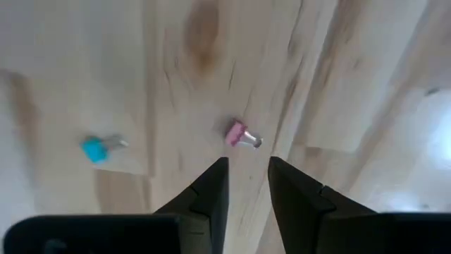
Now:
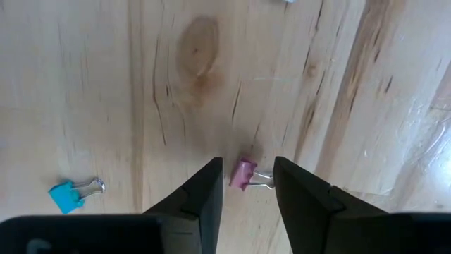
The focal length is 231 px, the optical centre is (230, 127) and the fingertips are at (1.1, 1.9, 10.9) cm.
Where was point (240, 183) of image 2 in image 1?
[231, 140]
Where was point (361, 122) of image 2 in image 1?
[334, 93]
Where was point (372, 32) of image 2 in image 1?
[345, 19]
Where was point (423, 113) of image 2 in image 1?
[384, 87]
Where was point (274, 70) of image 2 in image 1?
[263, 50]
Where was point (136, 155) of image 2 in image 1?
[149, 117]
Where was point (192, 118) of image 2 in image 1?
[196, 88]
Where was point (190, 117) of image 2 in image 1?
[194, 87]
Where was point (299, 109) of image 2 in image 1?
[283, 82]
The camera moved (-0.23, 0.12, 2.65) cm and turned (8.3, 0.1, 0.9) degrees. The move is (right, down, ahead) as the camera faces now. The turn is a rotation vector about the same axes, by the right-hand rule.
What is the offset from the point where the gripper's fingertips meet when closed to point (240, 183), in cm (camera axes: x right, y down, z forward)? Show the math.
Same point in image 1: (231, 140)
Lens distortion: small
Without the rotation = (231, 140) rotated by (-8.3, -0.1, -0.9) degrees = (231, 174)
Shift in x = 231 - 240 = -9 px, too small to triangulate
Estimated depth ~ 12.0 cm
Right of the camera = (x - centre x) * depth / focal length = (240 - 230) * 12.0 / 231 = 0.5 cm
Down from the camera = (y - centre y) * depth / focal length = (183 - 127) * 12.0 / 231 = 2.9 cm
Offset = (right, down, depth) - fingertips = (0.5, 2.9, 12.0) - (1.1, 1.9, 10.9) = (-0.6, 1.0, 1.1) cm
Is that point where the fingertips would close? maybe
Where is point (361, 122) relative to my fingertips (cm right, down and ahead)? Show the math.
Same point in image 1: (334, 93)
Lens distortion: small
Without the rotation = (334, 93) rotated by (-8.3, -0.1, -0.9) degrees = (332, 125)
Shift in x = 332 - 361 = -29 px
Pixels from centre = 332 - 230 = 102 px
Depth = (focal length * move right - pixels from centre * move ahead) / shift = (231 * (-0.23) - 102 * 2.65) / (-29) = (-53.13 - 270.3) / (-29) = -323.43 / (-29) = 11.2 cm
Right of the camera = (x - centre x) * depth / focal length = (361 - 230) * 11.2 / 231 = 6.4 cm
Down from the camera = (y - centre y) * depth / focal length = (122 - 127) * 11.2 / 231 = -0.2 cm
Offset = (right, down, depth) - fingertips = (6.4, -0.2, 11.2) - (1.1, 1.9, 10.9) = (5.3, -2.1, 0.3) cm
Is that point where the fingertips would close? no
